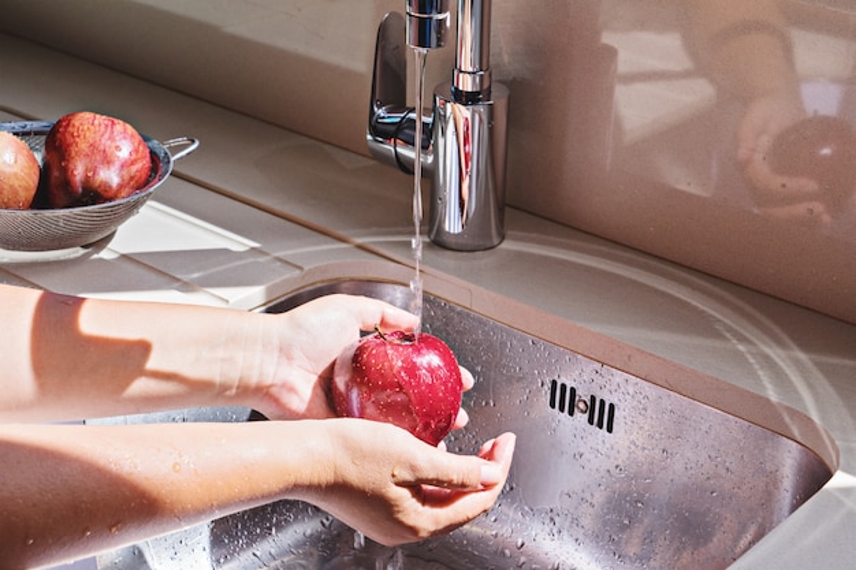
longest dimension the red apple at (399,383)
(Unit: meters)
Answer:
Best guess, 0.077 m.
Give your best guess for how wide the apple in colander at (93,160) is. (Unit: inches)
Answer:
Roughly 2.8 in.
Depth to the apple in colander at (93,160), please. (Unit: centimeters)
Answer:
The apple in colander at (93,160) sits about 122.0 cm away.
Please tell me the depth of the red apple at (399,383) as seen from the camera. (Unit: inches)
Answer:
Around 42.4 in.
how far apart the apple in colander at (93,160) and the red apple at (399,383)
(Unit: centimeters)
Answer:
About 28.9 cm, straight-line.
